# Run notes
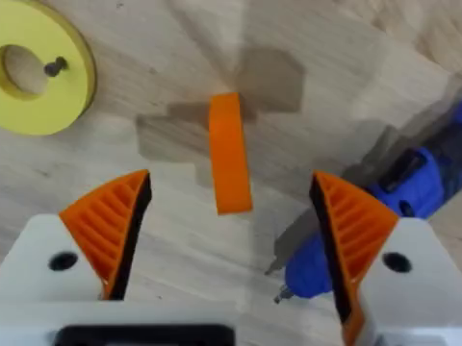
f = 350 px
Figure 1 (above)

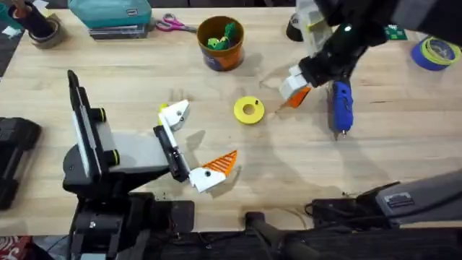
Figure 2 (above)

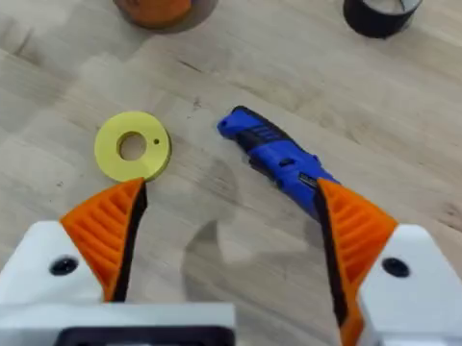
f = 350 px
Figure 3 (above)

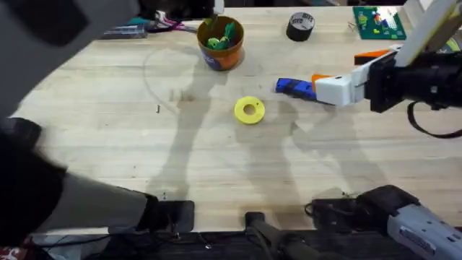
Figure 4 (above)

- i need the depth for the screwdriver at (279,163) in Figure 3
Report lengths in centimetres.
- About 39.5 cm.
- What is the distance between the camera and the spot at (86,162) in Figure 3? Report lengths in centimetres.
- About 43.0 cm.
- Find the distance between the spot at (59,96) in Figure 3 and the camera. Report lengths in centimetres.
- About 44.7 cm.
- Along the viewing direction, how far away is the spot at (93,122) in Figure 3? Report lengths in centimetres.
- About 44.1 cm.
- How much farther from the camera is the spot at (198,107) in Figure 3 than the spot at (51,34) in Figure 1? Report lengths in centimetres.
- 23.1 cm.
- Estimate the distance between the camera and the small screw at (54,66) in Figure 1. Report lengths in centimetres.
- About 21.2 cm.
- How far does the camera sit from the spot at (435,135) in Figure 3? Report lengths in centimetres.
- About 44.6 cm.
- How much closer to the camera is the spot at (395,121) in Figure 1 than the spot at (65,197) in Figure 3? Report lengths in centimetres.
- 15.4 cm.
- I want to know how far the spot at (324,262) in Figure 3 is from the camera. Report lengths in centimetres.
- About 41.2 cm.
